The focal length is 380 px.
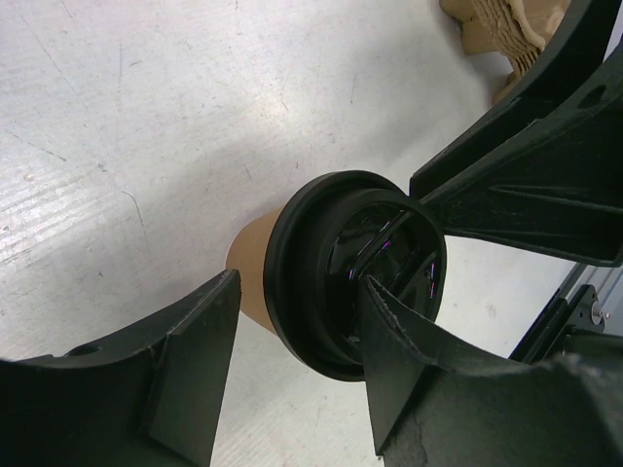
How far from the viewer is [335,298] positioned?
0.459 ft

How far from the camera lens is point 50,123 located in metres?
0.180

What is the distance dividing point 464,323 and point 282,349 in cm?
18.7

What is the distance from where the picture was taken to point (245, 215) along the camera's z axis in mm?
234

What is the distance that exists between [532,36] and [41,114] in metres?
0.340

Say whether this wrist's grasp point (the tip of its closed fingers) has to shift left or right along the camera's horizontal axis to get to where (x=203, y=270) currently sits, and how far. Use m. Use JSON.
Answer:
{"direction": "left", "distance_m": 0.055}

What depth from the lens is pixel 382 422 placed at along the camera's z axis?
0.310 ft

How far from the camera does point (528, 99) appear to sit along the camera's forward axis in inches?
6.81

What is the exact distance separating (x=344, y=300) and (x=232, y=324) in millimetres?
42

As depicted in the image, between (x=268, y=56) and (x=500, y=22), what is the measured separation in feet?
0.629

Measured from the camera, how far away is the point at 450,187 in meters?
0.167

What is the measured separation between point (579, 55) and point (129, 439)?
8.17 inches

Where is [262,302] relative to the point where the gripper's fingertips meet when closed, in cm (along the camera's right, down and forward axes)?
(-1.4, 0.9, 0.5)

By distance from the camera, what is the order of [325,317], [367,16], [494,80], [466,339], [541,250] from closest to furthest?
[325,317] → [541,250] → [367,16] → [466,339] → [494,80]

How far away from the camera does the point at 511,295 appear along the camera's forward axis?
38.7cm

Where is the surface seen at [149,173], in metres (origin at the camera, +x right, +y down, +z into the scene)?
(-0.086, -0.034, 0.204)

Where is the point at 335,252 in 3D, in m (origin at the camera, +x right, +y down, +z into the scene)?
(0.009, 0.005, 0.140)

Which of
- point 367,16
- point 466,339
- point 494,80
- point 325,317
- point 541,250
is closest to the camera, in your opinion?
point 325,317

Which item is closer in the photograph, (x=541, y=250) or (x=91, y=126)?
(x=541, y=250)

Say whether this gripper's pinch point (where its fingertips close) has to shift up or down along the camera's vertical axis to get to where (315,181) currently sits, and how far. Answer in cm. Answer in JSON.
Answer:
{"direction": "up", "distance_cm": 4.0}

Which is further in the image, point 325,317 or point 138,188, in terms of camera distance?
point 138,188

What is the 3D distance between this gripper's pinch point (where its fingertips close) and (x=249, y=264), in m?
0.040

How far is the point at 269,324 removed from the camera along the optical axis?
0.534 feet

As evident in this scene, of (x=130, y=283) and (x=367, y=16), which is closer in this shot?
(x=130, y=283)

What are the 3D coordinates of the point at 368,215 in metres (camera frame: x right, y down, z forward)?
(0.023, -0.009, 0.149)

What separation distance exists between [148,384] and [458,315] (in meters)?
0.320

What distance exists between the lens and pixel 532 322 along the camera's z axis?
16.07 inches
